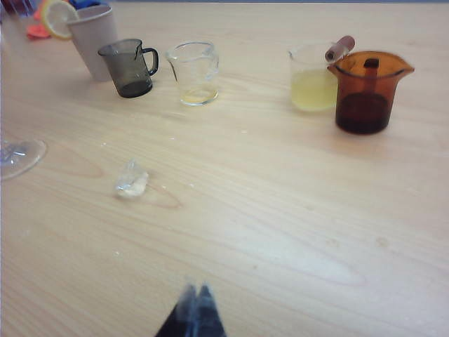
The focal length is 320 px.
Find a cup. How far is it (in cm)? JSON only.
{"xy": [123, 59], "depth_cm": 41.0}
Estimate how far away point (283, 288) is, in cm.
20.3
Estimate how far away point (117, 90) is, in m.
0.47
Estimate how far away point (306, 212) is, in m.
0.25
